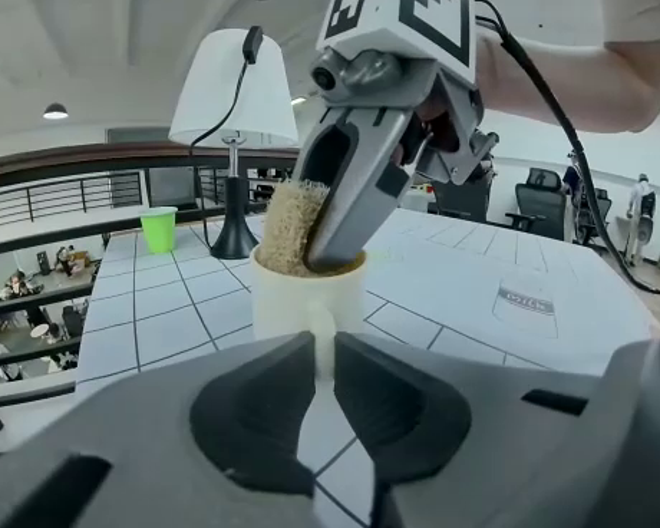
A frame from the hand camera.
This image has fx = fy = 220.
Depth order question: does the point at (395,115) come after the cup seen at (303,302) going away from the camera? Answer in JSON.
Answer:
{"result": false}
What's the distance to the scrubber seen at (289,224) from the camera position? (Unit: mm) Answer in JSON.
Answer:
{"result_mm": 122}
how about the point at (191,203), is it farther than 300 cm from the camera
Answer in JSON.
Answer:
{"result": true}
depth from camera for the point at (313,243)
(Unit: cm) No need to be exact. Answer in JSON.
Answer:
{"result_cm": 12}
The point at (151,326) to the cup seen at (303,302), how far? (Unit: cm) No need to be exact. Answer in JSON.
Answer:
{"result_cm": 18}
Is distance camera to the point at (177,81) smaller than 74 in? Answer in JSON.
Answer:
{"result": false}
